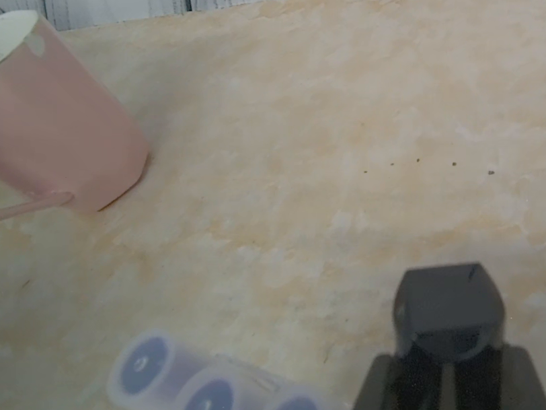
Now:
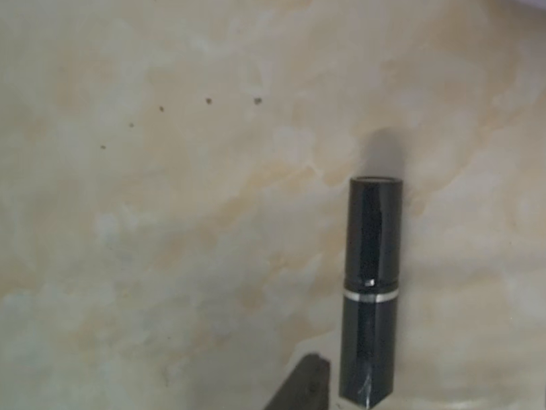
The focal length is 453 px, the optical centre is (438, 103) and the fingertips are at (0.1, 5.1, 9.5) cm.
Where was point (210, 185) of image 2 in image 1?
[432, 216]
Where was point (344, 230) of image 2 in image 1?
[534, 281]
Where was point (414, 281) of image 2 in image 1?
out of view
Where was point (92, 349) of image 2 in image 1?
[280, 308]
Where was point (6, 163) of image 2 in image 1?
[294, 164]
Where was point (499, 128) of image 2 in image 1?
out of view
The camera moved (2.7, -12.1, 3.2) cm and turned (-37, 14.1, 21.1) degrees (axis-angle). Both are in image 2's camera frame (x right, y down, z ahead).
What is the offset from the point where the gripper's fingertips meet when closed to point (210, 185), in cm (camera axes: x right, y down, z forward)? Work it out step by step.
In image 1: (432, 216)
Lens distortion: small
Without the rotation = (432, 216) rotated by (37, -14.1, -21.1) degrees = (300, -68)
Disparity in y = -68 - 185 = -253 px
Pixels from centre = -68 - 103 = -171 px
Depth = (focal length * move down - pixels from centre * move ahead) / disparity = (453 * (-12.1) - (-171) * 3.2) / (-253) = (-5481.3 - (-547.2)) / (-253) = -4934.1 / (-253) = 19.5 cm
Right of the camera ~ -9.8 cm
Down from the camera ~ 3.3 cm
From the fingertips = (right, down, depth) - fingertips = (-9.8, 3.3, 19.5) - (0.1, 5.1, 9.5) = (-9.9, -1.8, 10.0) cm
Would closing now pinch that exact spot? no
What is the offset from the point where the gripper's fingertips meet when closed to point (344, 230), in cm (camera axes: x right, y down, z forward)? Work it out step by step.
In image 1: (534, 281)
Lens distortion: small
Without the rotation = (534, 281) rotated by (37, -14.1, -21.1) degrees = (420, -43)
Disparity in y = -43 - 230 = -273 px
Pixels from centre = -43 - 103 = -146 px
Depth = (focal length * move down - pixels from centre * move ahead) / disparity = (453 * (-12.1) - (-146) * 3.2) / (-273) = (-5481.3 - (-467.2)) / (-273) = -5014.1 / (-273) = 18.4 cm
Right of the camera ~ -3.8 cm
Down from the camera ~ 4.8 cm
From the fingertips = (right, down, depth) - fingertips = (-3.8, 4.8, 18.4) - (0.1, 5.1, 9.5) = (-3.9, -0.3, 8.9) cm
Would closing now pinch that exact spot? no
